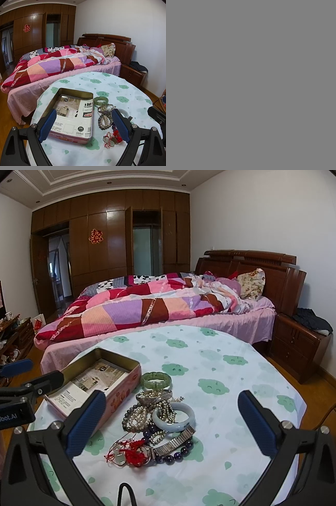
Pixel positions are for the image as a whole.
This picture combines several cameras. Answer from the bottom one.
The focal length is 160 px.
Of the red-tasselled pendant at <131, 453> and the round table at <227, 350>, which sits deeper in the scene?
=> The more distant is the round table.
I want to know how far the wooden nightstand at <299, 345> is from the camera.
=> 39.3 inches from the camera.
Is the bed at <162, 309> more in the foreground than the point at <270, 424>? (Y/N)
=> N
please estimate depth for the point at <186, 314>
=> 42.5 inches from the camera.
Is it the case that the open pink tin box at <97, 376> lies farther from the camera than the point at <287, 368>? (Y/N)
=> N
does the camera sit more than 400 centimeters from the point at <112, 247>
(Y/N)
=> N
